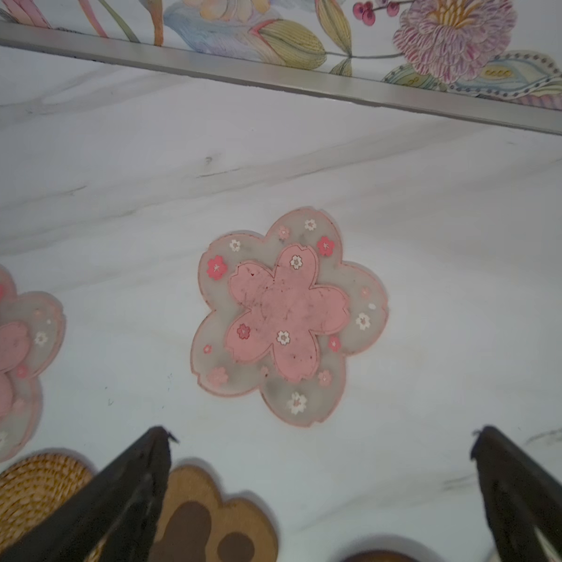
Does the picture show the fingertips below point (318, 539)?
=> No.
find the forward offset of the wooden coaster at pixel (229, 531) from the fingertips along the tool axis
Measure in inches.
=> 2.1 in.
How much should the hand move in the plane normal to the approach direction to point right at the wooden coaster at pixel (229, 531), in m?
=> Left 0.058 m, down 0.157 m.
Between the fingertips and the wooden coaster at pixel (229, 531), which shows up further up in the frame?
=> The fingertips.
